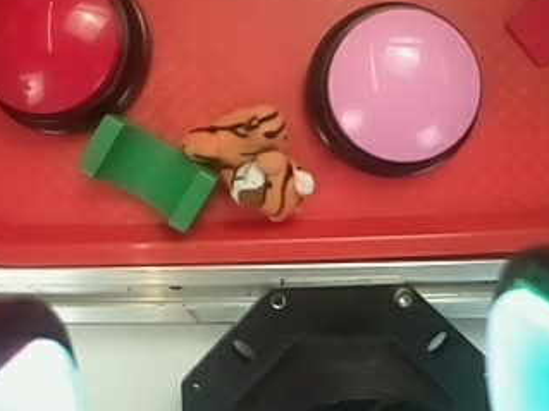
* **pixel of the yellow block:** Not in this picture.
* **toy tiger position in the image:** (246, 160)
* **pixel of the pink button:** (398, 85)
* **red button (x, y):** (50, 38)
